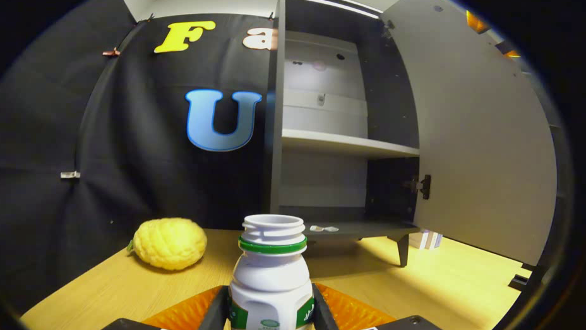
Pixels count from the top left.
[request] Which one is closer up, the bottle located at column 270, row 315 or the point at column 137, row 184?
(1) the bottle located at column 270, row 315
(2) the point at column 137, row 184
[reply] 1
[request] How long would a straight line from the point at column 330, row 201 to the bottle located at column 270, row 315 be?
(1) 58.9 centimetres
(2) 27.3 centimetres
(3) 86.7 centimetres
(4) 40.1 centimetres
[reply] 1
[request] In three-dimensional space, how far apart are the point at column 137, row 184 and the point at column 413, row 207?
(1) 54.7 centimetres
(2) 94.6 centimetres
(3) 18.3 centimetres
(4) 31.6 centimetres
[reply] 2
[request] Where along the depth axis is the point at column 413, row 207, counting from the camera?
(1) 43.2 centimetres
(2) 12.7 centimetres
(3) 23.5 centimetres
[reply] 1
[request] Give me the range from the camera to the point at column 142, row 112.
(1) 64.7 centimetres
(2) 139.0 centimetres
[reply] 1
